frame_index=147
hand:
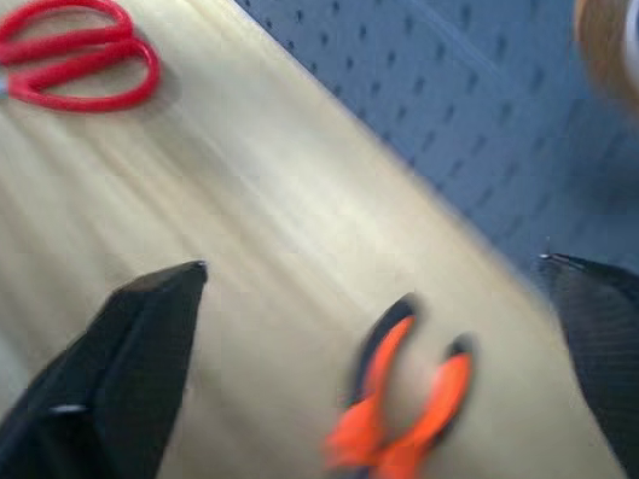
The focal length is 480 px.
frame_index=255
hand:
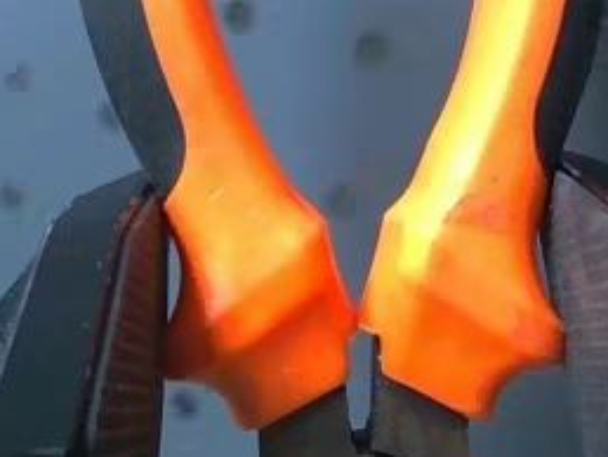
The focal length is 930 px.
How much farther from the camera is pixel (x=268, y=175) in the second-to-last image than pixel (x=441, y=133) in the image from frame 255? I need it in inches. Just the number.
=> 7.6
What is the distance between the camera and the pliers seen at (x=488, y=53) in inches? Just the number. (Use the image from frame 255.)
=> 3.4
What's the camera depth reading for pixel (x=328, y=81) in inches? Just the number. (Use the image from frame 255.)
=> 5.6
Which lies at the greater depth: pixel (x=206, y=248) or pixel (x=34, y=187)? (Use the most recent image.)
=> pixel (x=34, y=187)
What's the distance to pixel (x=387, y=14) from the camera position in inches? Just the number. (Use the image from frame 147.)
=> 10.0
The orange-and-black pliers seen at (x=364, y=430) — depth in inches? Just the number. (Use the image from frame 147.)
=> 8.5
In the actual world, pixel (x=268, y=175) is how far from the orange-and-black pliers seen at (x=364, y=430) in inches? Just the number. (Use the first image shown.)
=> 5.9
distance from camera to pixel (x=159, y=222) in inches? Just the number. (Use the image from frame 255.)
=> 3.4
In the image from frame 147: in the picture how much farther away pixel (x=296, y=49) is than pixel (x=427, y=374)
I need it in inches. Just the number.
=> 2.6
